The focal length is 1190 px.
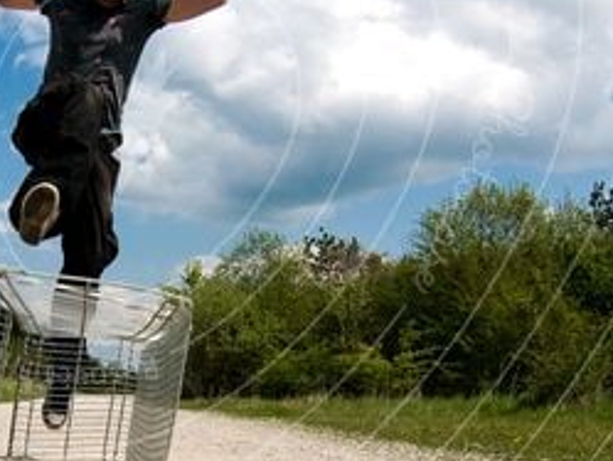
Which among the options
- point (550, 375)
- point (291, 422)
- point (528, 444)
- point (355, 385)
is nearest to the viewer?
point (528, 444)

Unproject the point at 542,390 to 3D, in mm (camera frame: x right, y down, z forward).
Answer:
(4879, 3346, 26033)

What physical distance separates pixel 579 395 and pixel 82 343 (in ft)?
60.7

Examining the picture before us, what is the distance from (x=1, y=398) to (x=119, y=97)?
260cm

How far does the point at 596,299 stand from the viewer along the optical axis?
3444cm

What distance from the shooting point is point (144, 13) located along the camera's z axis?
6961mm

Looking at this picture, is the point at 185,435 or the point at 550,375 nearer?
the point at 185,435

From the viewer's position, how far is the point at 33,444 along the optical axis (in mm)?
9742

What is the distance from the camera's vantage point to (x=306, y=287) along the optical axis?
50263 millimetres

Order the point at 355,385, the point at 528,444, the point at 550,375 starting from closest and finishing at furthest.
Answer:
the point at 528,444
the point at 550,375
the point at 355,385

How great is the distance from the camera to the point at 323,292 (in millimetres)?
47297

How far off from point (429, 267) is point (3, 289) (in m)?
34.2

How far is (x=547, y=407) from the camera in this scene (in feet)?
77.5

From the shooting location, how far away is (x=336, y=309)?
45.0 meters

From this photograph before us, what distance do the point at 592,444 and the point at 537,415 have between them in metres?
8.15

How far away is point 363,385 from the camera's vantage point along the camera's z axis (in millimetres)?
39816

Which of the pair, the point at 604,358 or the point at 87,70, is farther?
the point at 604,358

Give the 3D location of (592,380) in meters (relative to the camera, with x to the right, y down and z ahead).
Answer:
(5.53, 2.93, 24.48)

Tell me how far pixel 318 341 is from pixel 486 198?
7956 mm

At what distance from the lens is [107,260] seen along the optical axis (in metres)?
6.68

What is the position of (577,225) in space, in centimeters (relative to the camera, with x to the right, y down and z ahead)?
(835, -19, 3876)

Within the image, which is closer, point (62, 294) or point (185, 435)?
point (62, 294)

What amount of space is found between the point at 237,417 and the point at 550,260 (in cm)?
1503
